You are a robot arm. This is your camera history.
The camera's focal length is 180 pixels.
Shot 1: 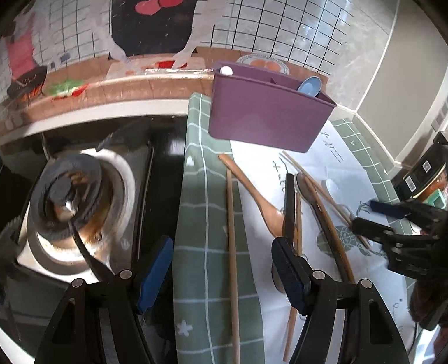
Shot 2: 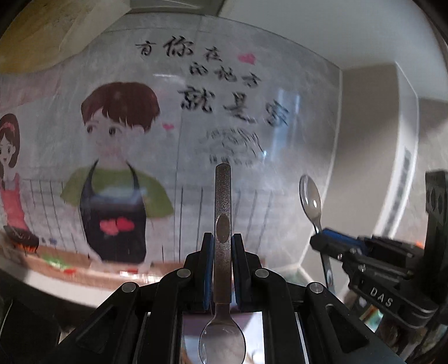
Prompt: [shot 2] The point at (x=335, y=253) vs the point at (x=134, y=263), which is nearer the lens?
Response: point at (x=335, y=253)

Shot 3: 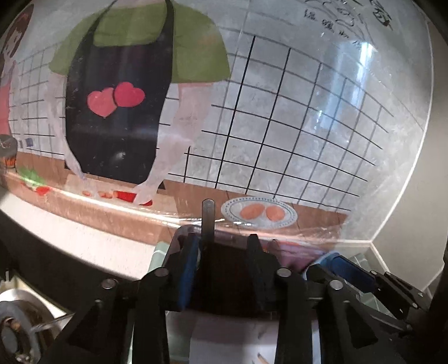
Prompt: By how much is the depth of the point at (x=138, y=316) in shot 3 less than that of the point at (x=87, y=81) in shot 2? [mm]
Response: 189

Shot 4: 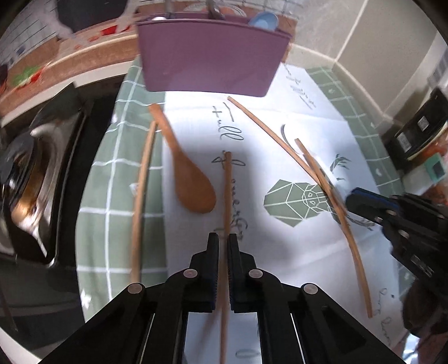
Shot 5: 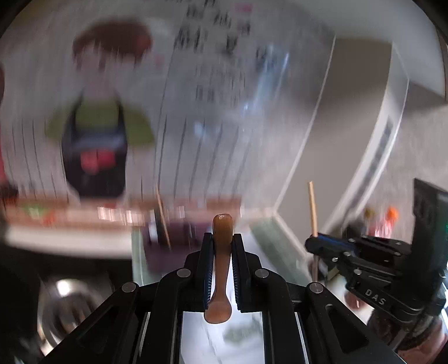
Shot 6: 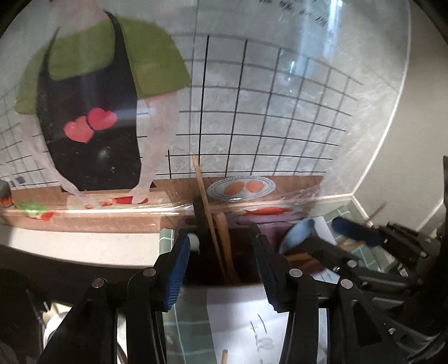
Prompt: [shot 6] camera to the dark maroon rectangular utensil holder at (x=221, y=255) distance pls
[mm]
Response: 209

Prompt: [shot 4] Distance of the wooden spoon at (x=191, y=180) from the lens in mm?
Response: 158

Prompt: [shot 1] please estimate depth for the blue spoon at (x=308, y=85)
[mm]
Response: 256

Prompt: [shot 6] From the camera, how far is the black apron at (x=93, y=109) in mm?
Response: 159

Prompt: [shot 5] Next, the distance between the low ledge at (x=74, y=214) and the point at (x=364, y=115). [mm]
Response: 765

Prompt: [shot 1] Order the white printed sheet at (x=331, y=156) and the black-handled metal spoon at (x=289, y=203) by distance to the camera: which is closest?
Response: black-handled metal spoon

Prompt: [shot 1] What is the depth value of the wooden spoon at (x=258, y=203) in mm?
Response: 210

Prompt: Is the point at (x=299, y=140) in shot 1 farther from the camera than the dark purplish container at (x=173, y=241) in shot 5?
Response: no

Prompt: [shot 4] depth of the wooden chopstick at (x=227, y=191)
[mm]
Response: 162

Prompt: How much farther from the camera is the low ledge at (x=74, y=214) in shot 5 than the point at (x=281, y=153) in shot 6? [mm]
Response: 87

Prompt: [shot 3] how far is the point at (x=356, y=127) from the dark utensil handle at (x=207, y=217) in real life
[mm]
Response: 225

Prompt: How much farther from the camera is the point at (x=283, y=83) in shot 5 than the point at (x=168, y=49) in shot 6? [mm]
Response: 230

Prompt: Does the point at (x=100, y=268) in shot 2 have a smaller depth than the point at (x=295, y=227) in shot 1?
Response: no

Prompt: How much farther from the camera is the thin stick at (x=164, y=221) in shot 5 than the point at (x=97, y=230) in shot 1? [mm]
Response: 217

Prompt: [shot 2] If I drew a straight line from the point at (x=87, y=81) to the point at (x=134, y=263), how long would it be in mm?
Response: 427

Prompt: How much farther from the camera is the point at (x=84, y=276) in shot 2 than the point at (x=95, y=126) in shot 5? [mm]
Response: 48

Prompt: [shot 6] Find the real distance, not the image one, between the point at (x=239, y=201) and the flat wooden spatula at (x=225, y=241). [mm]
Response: 113

